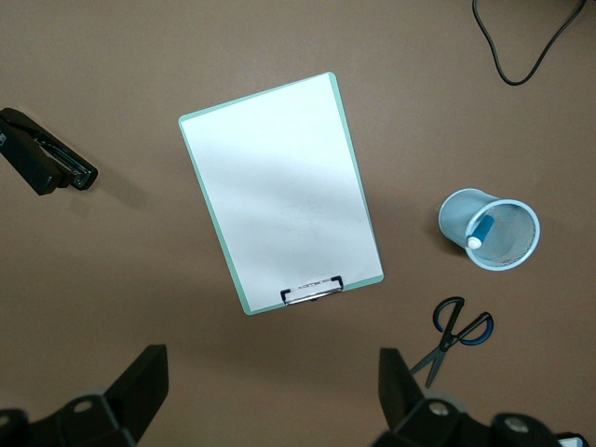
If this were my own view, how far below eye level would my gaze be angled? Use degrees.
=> 77
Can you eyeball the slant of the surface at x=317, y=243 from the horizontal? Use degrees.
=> 0
